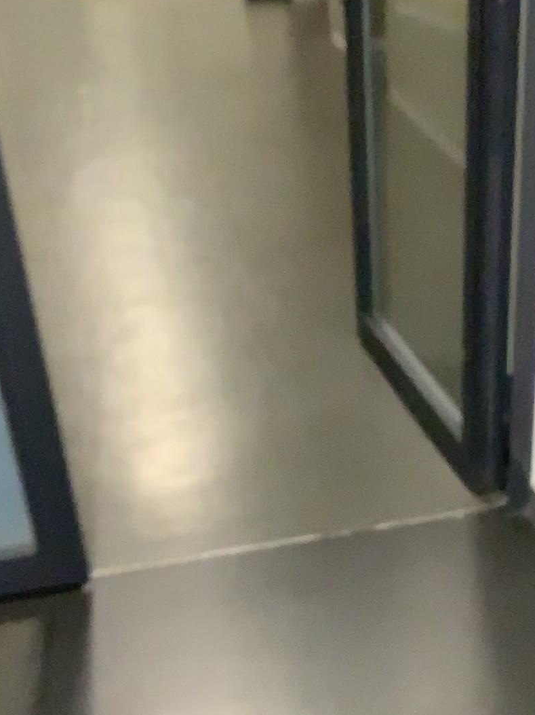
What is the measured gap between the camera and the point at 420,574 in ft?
7.13

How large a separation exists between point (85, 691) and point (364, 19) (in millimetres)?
1752

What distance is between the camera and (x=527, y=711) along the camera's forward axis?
1.80 m

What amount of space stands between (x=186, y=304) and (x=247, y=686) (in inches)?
69.1

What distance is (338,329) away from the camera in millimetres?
3258

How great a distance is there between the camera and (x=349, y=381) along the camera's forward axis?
2.95 metres

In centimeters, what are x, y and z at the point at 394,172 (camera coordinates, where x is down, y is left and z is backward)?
(-72, -50, -430)

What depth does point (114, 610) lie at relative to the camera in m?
2.16

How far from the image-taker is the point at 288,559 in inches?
89.1

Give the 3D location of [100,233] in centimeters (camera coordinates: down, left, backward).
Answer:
(-46, 62, -418)

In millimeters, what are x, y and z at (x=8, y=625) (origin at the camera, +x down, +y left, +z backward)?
(520, 503, -2145)

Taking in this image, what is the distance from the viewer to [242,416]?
2.81 meters

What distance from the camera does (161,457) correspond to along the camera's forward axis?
8.71 feet

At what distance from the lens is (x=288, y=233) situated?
159 inches
